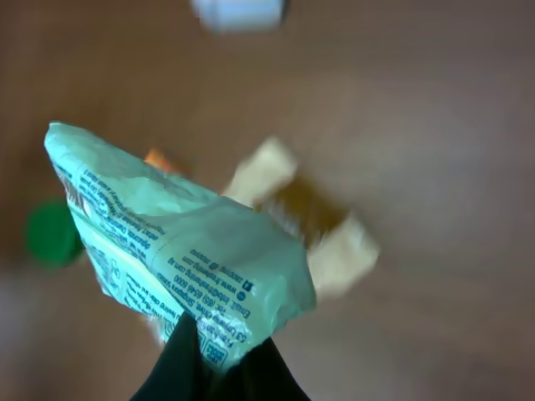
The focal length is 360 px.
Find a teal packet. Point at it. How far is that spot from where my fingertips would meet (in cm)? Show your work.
Where the fingertips would meet: at (231, 331), depth ~ 9.5 cm
Teal packet: at (196, 256), depth ~ 8.7 cm
Forward = object depth - fingertip depth = 8.7 - 9.5 = -0.8 cm
Right of the fingertips ~ -0.8 cm
Down from the fingertips ~ -2.1 cm
Total distance = sqrt(forward**2 + right**2 + down**2) = sqrt((-0.8)**2 + (-0.8)**2 + (-2.1)**2) = 2.4 cm
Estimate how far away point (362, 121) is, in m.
0.350
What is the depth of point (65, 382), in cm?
44.6
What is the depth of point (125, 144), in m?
0.439
